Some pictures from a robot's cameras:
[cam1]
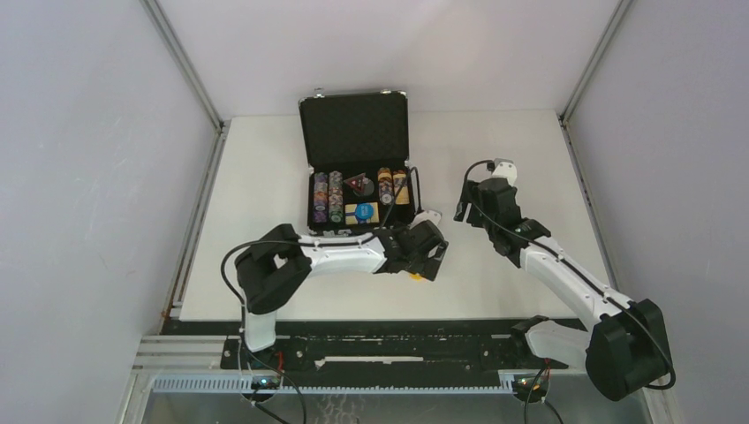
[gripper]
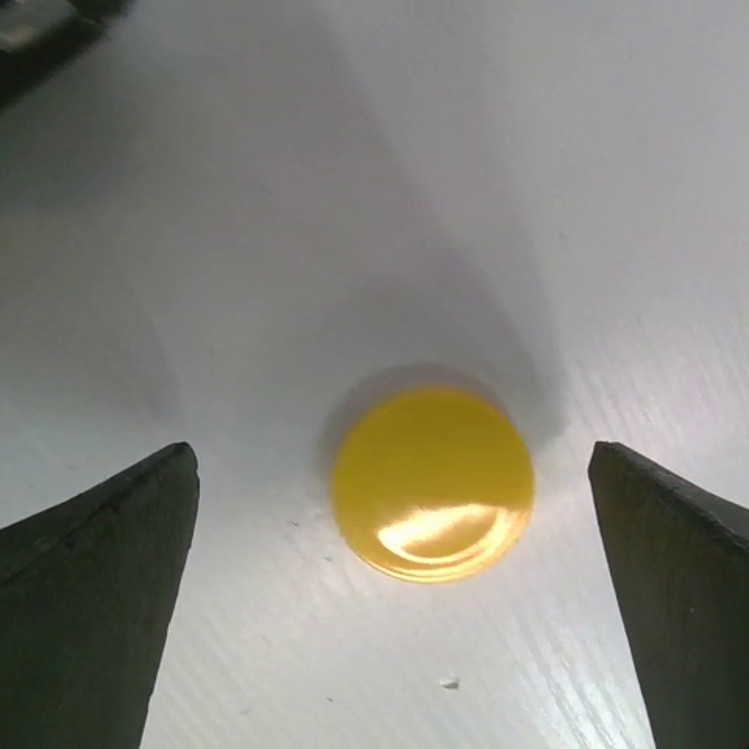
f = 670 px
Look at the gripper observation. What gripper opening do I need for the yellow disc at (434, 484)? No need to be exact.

50 millimeters

